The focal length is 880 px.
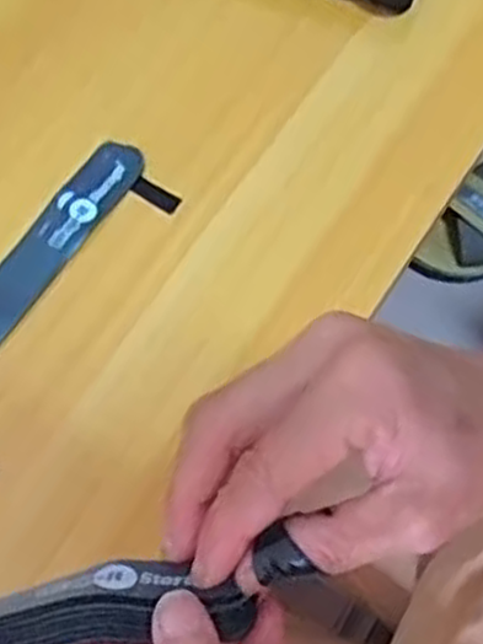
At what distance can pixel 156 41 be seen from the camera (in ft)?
1.640

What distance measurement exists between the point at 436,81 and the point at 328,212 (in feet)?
0.338

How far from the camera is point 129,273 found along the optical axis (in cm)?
45.4

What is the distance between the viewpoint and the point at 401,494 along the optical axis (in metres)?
0.247

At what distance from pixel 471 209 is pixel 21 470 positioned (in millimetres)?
670

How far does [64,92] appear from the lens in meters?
0.490

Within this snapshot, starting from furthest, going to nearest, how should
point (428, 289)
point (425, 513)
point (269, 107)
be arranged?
point (428, 289) → point (269, 107) → point (425, 513)

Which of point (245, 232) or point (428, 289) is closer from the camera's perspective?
point (245, 232)

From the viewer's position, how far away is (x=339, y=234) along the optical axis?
0.470 metres

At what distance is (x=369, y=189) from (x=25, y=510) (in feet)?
0.787

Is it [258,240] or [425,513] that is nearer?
[425,513]

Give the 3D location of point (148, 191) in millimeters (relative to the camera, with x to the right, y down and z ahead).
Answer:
(-47, -66, 469)

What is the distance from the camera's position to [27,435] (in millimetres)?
425

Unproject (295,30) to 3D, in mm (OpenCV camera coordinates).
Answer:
(31, -160, 509)

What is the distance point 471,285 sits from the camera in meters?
0.988

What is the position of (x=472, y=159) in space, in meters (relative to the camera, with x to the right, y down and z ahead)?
(0.127, -0.089, 0.491)

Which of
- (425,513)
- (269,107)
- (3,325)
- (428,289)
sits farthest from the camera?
(428,289)

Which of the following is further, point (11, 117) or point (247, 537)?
point (11, 117)

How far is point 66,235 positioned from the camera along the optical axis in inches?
17.84

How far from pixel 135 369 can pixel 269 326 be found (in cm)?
7.4

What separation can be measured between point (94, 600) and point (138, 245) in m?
0.236

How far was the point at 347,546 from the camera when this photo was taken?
0.247 metres

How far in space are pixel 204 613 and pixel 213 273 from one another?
0.773 feet
